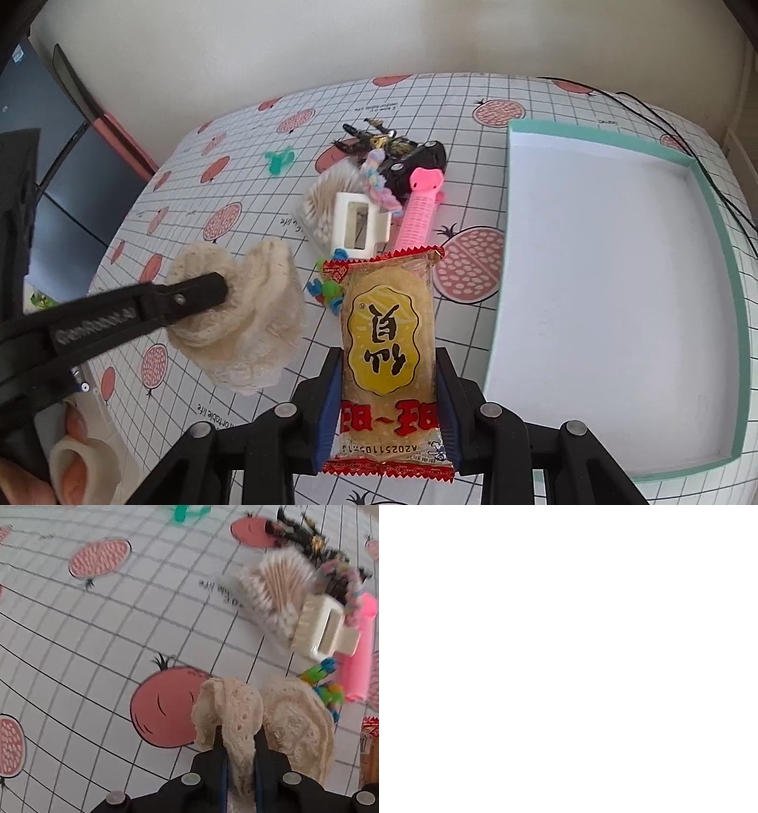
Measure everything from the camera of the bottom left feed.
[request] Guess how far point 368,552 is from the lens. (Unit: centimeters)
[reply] about 26.0 cm
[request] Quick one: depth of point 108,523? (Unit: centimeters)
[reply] about 27.1 cm
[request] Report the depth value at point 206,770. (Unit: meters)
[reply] about 0.077 m
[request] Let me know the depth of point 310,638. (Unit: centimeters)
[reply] about 17.6 cm
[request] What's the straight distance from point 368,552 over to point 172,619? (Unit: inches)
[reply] about 12.1 in
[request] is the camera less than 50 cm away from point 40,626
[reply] yes
